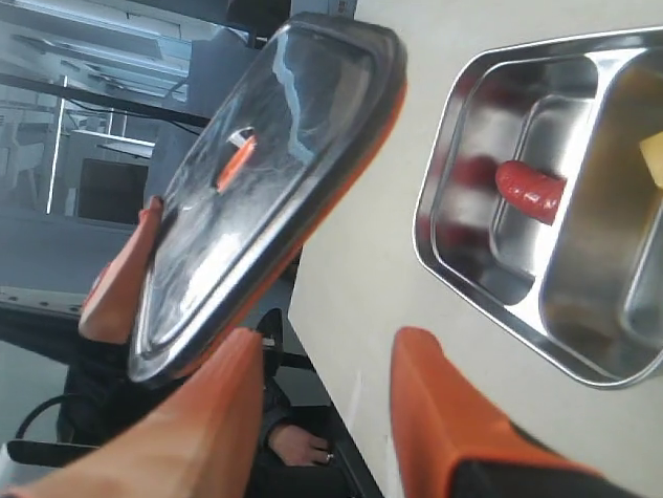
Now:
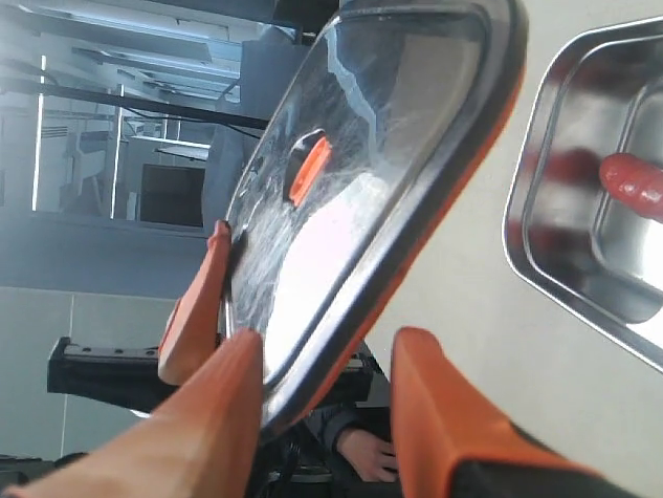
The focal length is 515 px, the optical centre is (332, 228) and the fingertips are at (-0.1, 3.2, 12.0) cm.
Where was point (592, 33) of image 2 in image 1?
[490, 52]
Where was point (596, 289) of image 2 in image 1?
[490, 281]
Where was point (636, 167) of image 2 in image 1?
[523, 172]
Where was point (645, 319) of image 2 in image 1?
[518, 302]
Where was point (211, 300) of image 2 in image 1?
[135, 268]
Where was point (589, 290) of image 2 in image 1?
[484, 281]
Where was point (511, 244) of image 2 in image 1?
[420, 239]
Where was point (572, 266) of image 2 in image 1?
[472, 260]
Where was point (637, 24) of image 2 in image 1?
[527, 46]
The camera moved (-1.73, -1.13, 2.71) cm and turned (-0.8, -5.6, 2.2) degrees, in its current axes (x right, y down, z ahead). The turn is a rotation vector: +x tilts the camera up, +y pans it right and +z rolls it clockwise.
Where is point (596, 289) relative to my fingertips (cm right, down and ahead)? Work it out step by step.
Match in image 1: (490, 281)
Lens distortion: small
With the camera's turn undone = (490, 281) rotated by (0.8, 5.6, -2.2) degrees = (549, 268)
Parallax in x = 549 − 596 = -47 px
Pixels from centre = 549 − 332 = 217 px
Depth = (focal length × move right − pixels from centre × move ahead) ÷ parallax = (515 × (-1.73) − 217 × 2.71) ÷ (-47) = (-890.95 − 588.07) ÷ (-47) = -1479.02 ÷ (-47) = 31.5 cm
Right of the camera ≈ 16.0 cm
Down from the camera ≈ 3.7 cm
From the fingertips = (right, down, depth) − fingertips = (16.0, 3.7, 31.5) − (-0.1, 3.2, 12.0) = (16.1, 0.5, 19.5) cm
Between the fingers? no
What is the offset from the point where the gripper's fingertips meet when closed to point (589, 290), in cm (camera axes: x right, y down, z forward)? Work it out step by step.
Match in image 1: (484, 281)
Lens distortion: small
With the camera's turn undone = (484, 281) rotated by (0.8, 5.6, -2.2) degrees = (542, 268)
Parallax in x = 542 − 589 = -47 px
Pixels from centre = 542 − 332 = 210 px
Depth = (focal length × move right − pixels from centre × move ahead) ÷ parallax = (515 × (-1.73) − 210 × 2.71) ÷ (-47) = (-890.95 − 569.1) ÷ (-47) = -1460.05 ÷ (-47) = 31.1 cm
Right of the camera ≈ 15.3 cm
Down from the camera ≈ 3.7 cm
From the fingertips = (right, down, depth) − fingertips = (15.3, 3.7, 31.1) − (-0.1, 3.2, 12.0) = (15.4, 0.5, 19.1) cm
Between the fingers? no
